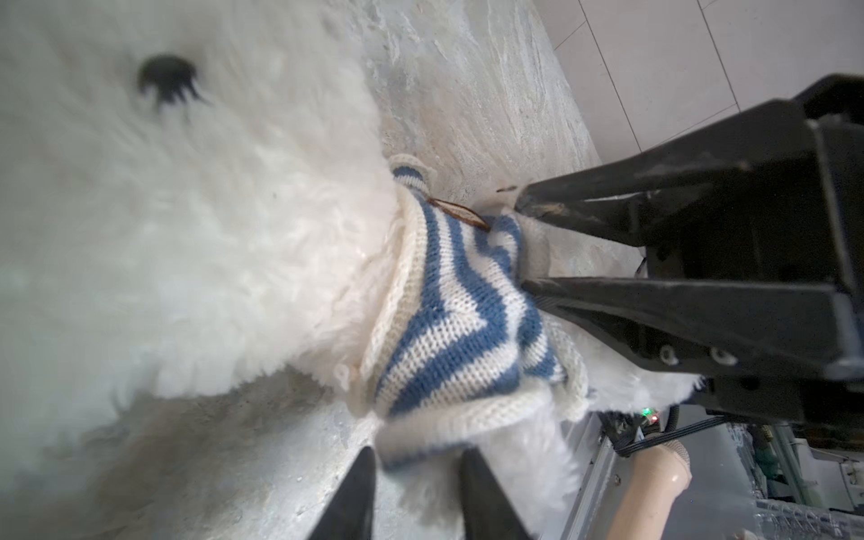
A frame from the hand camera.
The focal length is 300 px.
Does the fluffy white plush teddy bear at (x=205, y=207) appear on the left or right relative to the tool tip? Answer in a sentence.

The lateral correction needed for the fluffy white plush teddy bear at (x=205, y=207) is to the left.

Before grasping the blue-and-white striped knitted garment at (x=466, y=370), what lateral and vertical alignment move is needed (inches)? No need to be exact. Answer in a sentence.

The horizontal and vertical correction to target the blue-and-white striped knitted garment at (x=466, y=370) is 1 inch to the right and 1 inch up.

